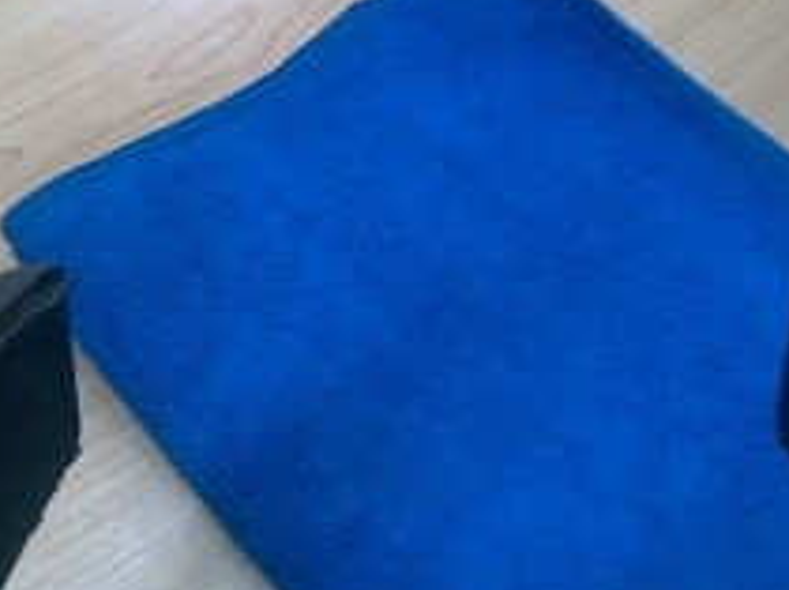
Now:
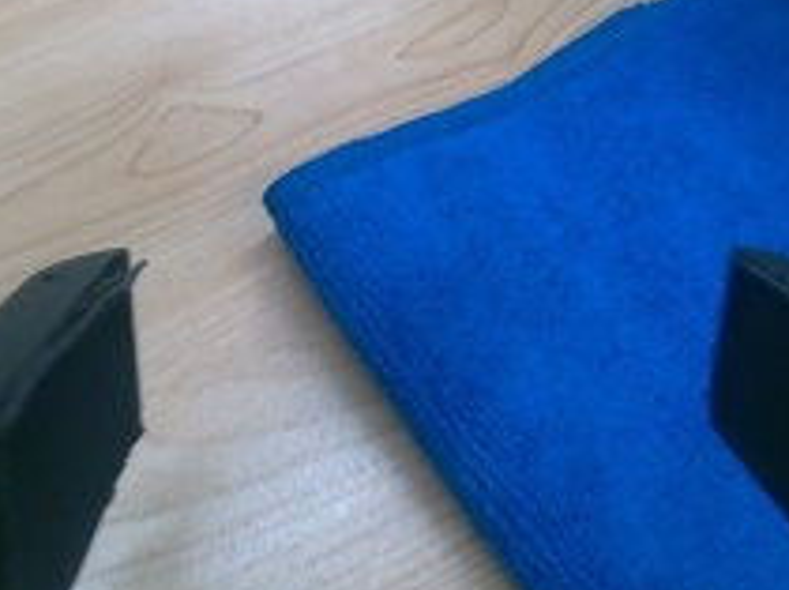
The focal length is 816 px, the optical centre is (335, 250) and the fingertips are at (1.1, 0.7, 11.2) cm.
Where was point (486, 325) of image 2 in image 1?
[203, 315]
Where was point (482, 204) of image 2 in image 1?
[205, 206]
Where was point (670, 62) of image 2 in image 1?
[394, 47]
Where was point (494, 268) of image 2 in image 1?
[214, 263]
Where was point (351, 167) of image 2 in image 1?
[73, 191]
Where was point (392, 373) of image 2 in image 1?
[110, 371]
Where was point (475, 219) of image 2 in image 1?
[196, 221]
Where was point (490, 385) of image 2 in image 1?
[202, 368]
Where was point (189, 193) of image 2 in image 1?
out of view
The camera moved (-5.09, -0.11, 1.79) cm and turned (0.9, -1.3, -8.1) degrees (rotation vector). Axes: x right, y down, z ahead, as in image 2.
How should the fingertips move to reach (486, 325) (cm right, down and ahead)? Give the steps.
Match in image 1: (203, 315)
Lens distortion: small
With the camera's turn undone = (203, 315) rotated by (-0.9, 1.3, 8.1) degrees = (213, 310)
Shift in x = 213 - 486 = -273 px
Pixels from centre = 213 - 335 = -122 px
Depth = (focal length × move right - pixels from centre × move ahead) / shift = (816 × (-5.09) - (-122) × 1.79) / (-273) = (-4153.44 - (-218.38)) / (-273) = -3935.06 / (-273) = 14.4 cm
Right of the camera = (x - centre x) × depth / focal length = (486 - 335) × 14.4 / 816 = 2.7 cm
Down from the camera = (y - centre y) × depth / focal length = (325 - 250) × 14.4 / 816 = 1.3 cm
Offset = (right, down, depth) - fingertips = (2.7, 1.3, 14.4) - (1.1, 0.7, 11.2) = (1.6, 0.6, 3.2) cm
Is that point where the fingertips would close? no
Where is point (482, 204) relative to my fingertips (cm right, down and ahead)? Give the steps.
Match in image 1: (205, 206)
Lens distortion: small
With the camera's turn undone = (205, 206) rotated by (-0.9, 1.3, 8.1) degrees = (231, 202)
Shift in x = 231 - 482 = -251 px
Pixels from centre = 231 - 335 = -104 px
Depth = (focal length × move right - pixels from centre × move ahead) / shift = (816 × (-5.09) - (-104) × 1.79) / (-251) = (-4153.44 - (-186.16)) / (-251) = -3967.28 / (-251) = 15.8 cm
Right of the camera = (x - centre x) × depth / focal length = (482 - 335) × 15.8 / 816 = 2.8 cm
Down from the camera = (y - centre y) × depth / focal length = (204 - 250) × 15.8 / 816 = -0.9 cm
Offset = (right, down, depth) - fingertips = (2.8, -0.9, 15.8) - (1.1, 0.7, 11.2) = (1.7, -1.6, 4.6) cm
Is that point where the fingertips would close? no
